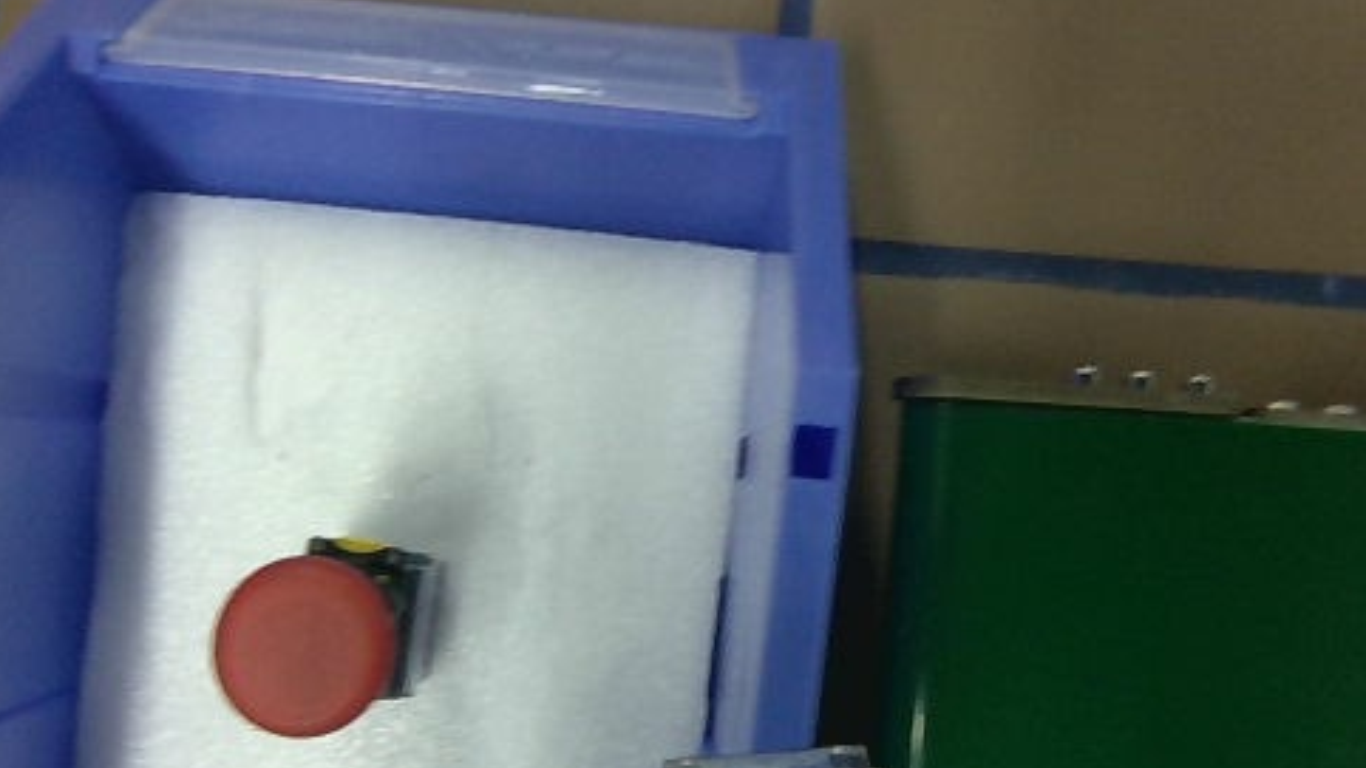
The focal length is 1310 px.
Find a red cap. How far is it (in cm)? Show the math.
Pixel: (304, 641)
Edges: (213, 646), (395, 646)
Apparent size = 395 − 213 = 182 px
Actual size ≈ 3.7 cm
Depth = focal length × actual size ÷ apparent size = 1310 × 3.7 ÷ 182 = 26.6 cm
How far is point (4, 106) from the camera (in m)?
0.296
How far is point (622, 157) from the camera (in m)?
0.324
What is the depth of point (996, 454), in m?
0.315
